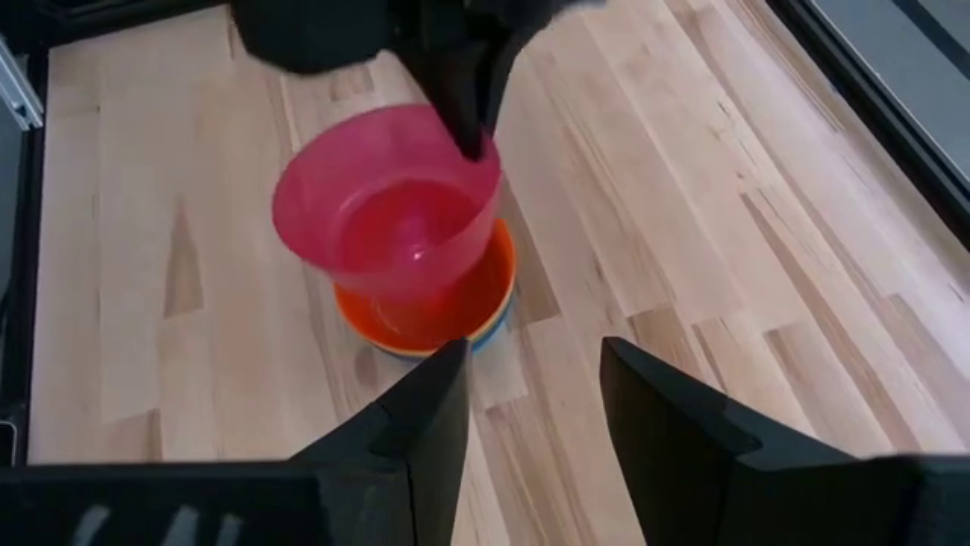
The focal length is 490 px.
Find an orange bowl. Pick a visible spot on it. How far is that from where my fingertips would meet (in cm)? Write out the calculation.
Where the fingertips would meet: at (541, 359), depth ≈ 10.9 cm
Orange bowl: at (409, 326), depth ≈ 33.2 cm
Ahead = object depth − fingertip depth = 33.2 − 10.9 = 22.3 cm
Right of the fingertips ≈ -6.7 cm
Down from the fingertips ≈ 1.6 cm
Distance = √(ahead² + right² + down²) = √(22.3² + (-6.7)² + 1.6²) = 23.3 cm
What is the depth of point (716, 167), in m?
0.427
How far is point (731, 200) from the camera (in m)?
0.414
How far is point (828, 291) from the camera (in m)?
0.378
